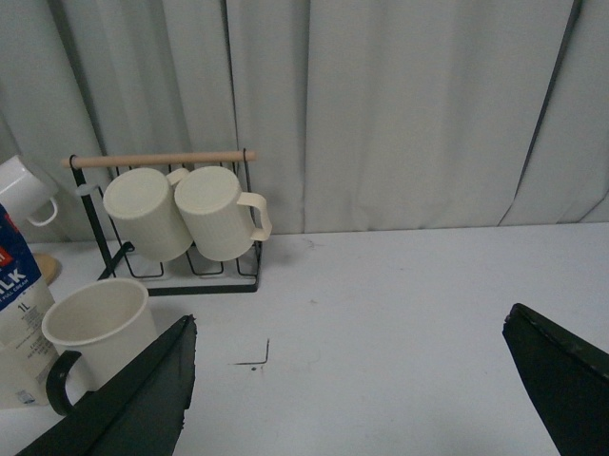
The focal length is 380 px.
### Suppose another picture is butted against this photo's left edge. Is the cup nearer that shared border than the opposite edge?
Yes.

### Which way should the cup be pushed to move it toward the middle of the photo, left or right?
Right.

